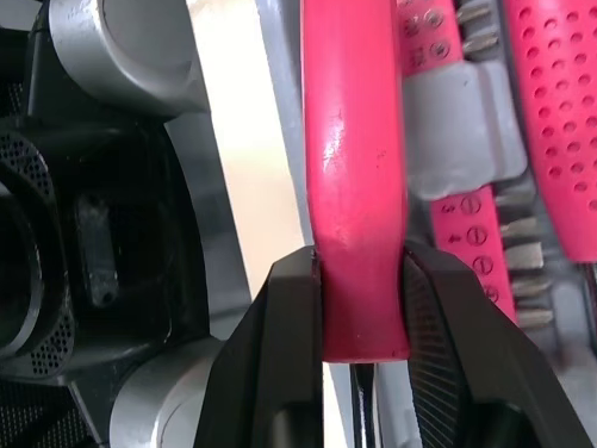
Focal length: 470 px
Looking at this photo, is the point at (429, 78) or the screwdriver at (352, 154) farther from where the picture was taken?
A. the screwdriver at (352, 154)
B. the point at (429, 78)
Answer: B
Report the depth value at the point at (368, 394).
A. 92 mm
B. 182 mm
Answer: A
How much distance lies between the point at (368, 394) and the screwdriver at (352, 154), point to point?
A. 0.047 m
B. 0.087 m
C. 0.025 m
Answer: A
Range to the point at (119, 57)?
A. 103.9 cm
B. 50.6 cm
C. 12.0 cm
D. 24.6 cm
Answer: D
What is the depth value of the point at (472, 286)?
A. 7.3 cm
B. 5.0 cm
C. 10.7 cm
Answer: A
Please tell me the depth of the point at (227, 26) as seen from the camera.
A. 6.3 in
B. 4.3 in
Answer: A
